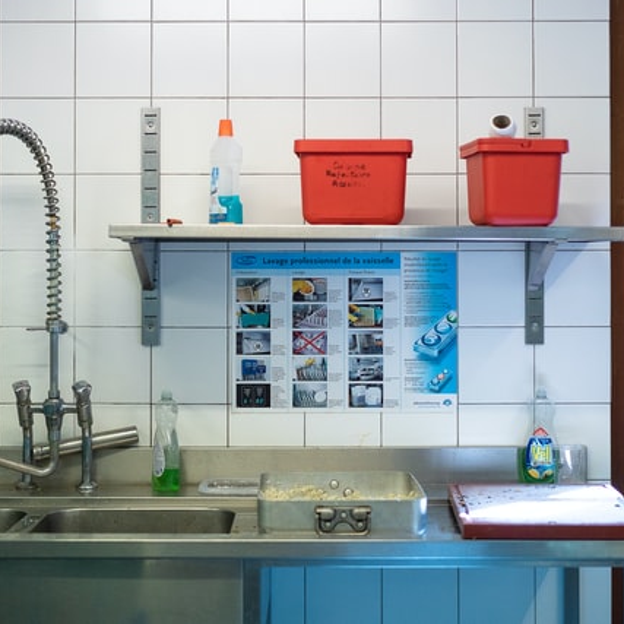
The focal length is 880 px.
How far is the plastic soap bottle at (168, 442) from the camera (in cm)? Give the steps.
Opposite edges: (167, 390), (166, 494)
Real size: about 24.8 cm
Apparent size = sqrt((167 - 166)^2 + (494 - 390)^2) = 104 px
Depth = focal length * real size / apparent size = 880 * 24.8 / 104 = 209.8 cm
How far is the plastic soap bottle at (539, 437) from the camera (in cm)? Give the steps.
Opposite edges: (538, 387), (538, 482)
Real size: about 22.4 cm
Apparent size = 482 - 387 = 95 px
Depth = focal length * real size / apparent size = 880 * 22.4 / 95 = 207.5 cm
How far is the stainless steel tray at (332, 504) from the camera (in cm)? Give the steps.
Opposite edges: (257, 504), (428, 504)
Real size: about 33.5 cm
Apparent size = 428 - 257 = 171 px
Depth = focal length * real size / apparent size = 880 * 33.5 / 171 = 172.4 cm
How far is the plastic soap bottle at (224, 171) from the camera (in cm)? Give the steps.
Opposite edges: (226, 118), (226, 223)
Real size: about 24.3 cm
Apparent size = 223 - 118 = 105 px
Depth = focal length * real size / apparent size = 880 * 24.3 / 105 = 203.7 cm
